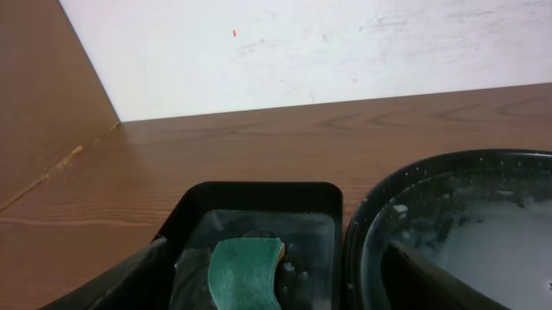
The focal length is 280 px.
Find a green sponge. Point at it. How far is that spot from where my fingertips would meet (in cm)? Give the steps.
Where the fingertips would meet: pixel (275, 254), depth ≈ 9.5 cm
Green sponge: pixel (246, 257), depth ≈ 25.5 cm
Forward = object depth - fingertip depth = 25.5 - 9.5 = 16.0 cm
Right of the fingertips ≈ -2.8 cm
Down from the fingertips ≈ 6.0 cm
Straight-line distance = √(forward² + right² + down²) = √(16.0² + (-2.8)² + 6.0²) = 17.3 cm
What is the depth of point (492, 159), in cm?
34.2
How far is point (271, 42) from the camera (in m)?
0.544
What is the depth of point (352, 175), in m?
0.386
